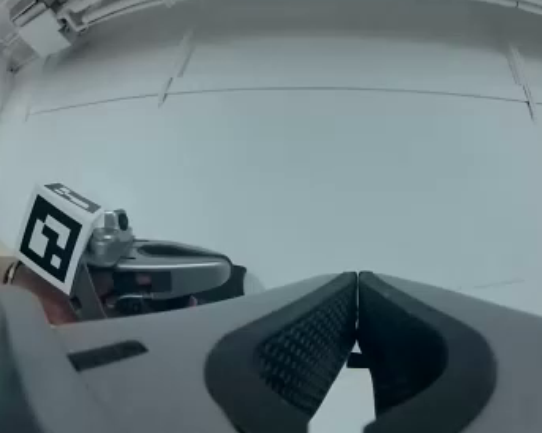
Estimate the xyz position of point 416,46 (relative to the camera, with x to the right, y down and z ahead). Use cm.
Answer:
(79.9, -100.4, 98.5)

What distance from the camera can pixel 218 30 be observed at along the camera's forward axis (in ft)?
4.712

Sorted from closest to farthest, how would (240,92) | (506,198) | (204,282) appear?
1. (204,282)
2. (506,198)
3. (240,92)

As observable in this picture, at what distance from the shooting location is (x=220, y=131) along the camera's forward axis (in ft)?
4.205

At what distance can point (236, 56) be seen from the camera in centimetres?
134.3

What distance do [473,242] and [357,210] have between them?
56.5 centimetres

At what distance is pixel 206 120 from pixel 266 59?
0.508m

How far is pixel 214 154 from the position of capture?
1.273 m

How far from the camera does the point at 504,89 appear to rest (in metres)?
0.778

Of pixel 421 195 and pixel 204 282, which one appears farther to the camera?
pixel 421 195

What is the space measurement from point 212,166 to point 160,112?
57.8cm

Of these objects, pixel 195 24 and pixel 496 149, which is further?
pixel 195 24

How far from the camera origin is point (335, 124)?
3.568 feet

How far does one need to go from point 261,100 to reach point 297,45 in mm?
441

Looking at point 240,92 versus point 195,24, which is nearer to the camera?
point 240,92

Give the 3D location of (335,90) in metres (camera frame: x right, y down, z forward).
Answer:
(0.309, -0.658, 1.108)

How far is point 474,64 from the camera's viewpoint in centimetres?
85.2

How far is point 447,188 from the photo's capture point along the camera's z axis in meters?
0.882

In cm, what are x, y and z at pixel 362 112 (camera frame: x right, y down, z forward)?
(43.6, -51.5, 105.0)

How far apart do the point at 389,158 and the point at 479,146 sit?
0.500 meters

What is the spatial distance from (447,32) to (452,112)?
66.4 cm

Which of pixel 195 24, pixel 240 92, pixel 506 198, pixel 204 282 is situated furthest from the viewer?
pixel 195 24

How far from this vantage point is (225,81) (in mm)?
1331
